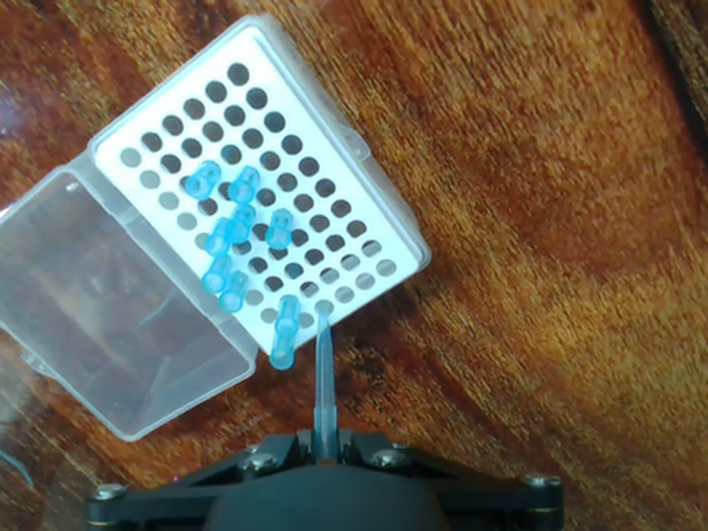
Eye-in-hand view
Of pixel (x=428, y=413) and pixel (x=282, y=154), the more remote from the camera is pixel (x=428, y=413).
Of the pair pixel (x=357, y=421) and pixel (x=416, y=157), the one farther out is pixel (x=357, y=421).
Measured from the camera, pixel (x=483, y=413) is 0.374 m away.
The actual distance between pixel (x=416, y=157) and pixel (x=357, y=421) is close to 0.155 m.
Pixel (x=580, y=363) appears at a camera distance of 0.361 m.
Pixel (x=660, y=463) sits 0.391 m from the camera.
